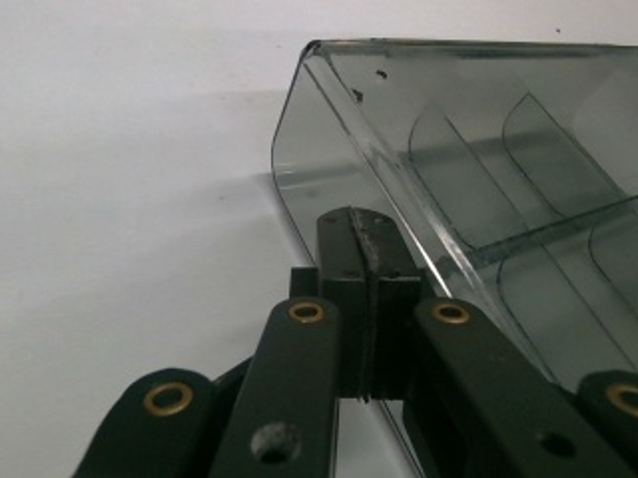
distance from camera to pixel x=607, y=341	16.5 cm.
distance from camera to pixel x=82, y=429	9.3 cm.
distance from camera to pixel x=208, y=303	11.9 cm.
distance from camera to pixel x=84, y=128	13.6 cm.
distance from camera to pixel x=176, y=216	13.0 cm.
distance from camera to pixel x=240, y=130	15.8 cm.
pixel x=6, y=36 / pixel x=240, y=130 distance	8.5 cm.
